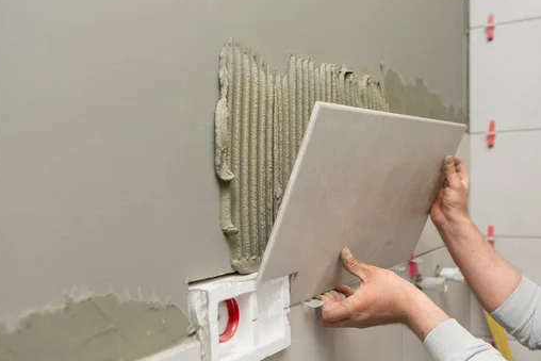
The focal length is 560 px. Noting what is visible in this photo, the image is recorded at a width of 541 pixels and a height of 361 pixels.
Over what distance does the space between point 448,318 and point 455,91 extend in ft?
3.32

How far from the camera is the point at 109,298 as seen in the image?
570 mm

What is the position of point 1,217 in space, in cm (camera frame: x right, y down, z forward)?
(-23, 3, 47)

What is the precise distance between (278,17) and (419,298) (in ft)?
1.53

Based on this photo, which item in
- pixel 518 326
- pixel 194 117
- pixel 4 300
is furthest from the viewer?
pixel 518 326

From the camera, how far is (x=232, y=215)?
745 mm

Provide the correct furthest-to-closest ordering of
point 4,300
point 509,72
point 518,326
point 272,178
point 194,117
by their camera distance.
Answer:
1. point 509,72
2. point 518,326
3. point 272,178
4. point 194,117
5. point 4,300

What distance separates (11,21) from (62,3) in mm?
58

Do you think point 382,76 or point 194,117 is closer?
point 194,117

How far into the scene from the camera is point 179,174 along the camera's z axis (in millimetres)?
655

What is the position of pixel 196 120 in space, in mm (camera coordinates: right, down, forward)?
(-90, -72, 677)

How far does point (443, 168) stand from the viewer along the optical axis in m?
1.11

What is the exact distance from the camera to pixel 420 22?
1348 mm

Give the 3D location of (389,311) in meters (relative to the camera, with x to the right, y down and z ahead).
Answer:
(0.18, 0.20, 0.85)

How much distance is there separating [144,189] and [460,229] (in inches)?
28.7

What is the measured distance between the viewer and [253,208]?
77cm

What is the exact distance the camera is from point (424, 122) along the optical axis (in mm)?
918

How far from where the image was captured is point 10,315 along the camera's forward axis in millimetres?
478

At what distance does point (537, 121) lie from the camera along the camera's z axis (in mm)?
1680

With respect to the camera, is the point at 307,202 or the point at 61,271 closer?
the point at 61,271

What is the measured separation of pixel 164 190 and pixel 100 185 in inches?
3.7

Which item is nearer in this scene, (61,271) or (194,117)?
(61,271)

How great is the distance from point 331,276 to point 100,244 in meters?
0.49
